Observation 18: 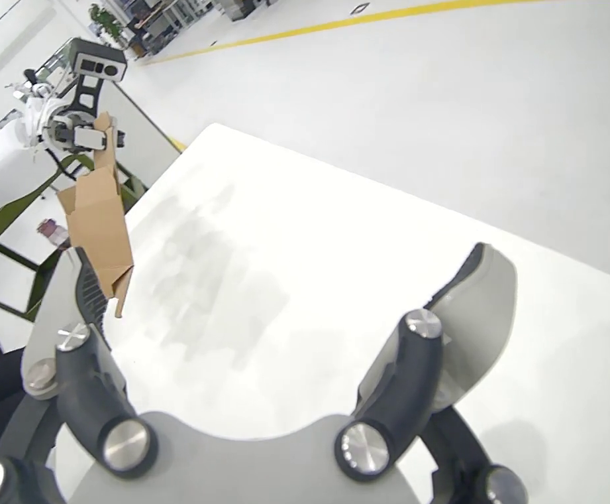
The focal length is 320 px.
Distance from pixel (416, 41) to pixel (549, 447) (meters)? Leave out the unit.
1.94
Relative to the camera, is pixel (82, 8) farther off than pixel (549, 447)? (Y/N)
Y
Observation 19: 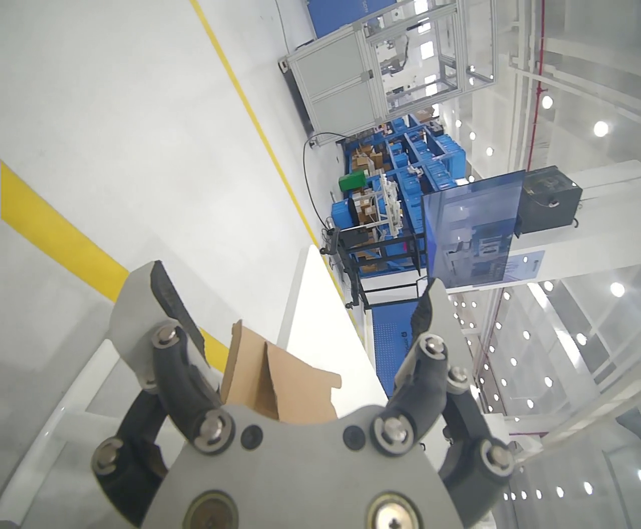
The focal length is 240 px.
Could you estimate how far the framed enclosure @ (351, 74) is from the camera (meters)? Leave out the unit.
2.48
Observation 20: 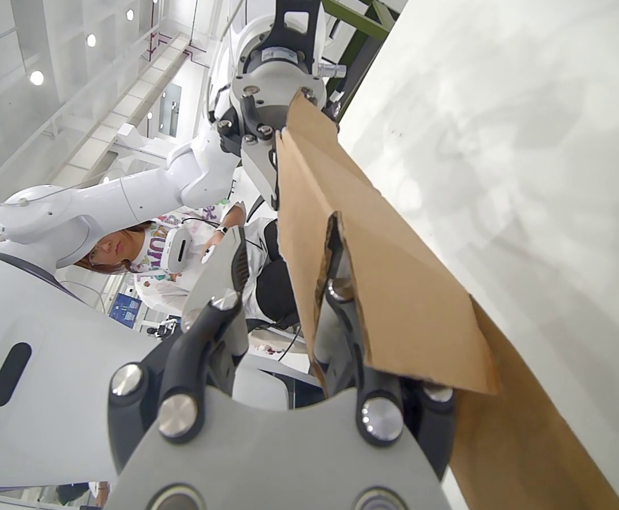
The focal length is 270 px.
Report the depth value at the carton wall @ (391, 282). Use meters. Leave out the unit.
0.09
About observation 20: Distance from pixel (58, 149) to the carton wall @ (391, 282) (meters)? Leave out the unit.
5.98
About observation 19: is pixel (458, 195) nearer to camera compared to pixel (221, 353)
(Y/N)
N
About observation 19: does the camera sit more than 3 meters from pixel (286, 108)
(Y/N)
N
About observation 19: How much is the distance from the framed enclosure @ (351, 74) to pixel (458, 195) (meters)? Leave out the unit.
1.73
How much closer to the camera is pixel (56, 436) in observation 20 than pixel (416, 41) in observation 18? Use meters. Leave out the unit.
1.33
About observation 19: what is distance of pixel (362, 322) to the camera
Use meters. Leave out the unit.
3.97
